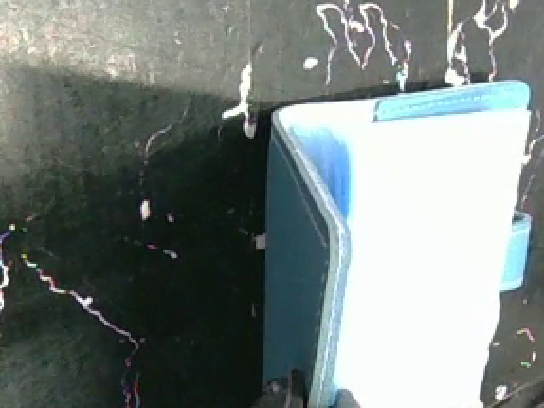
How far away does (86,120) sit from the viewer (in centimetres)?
16.0

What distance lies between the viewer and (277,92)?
0.186m

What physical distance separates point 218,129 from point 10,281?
53 mm

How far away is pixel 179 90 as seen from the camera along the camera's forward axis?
17.1 cm

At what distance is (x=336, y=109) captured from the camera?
192mm

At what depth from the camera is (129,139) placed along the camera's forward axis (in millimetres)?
167

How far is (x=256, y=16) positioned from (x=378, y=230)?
0.187 feet

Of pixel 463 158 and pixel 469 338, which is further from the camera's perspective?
pixel 469 338

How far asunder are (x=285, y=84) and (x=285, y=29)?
0.039ft

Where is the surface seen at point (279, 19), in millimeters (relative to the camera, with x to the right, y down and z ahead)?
(2, -39, 181)

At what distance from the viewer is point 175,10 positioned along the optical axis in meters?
0.165

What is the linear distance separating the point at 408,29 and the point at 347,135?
1.37 inches

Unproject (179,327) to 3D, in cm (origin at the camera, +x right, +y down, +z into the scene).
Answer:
(-2.1, 2.9, 18.9)

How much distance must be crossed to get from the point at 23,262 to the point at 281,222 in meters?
0.051

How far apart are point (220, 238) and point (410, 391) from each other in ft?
0.246

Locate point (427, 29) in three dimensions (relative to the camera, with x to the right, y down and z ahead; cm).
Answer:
(3.9, -4.3, 21.0)

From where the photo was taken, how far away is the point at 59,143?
6.23 inches

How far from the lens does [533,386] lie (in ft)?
1.018

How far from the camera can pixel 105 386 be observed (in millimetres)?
182
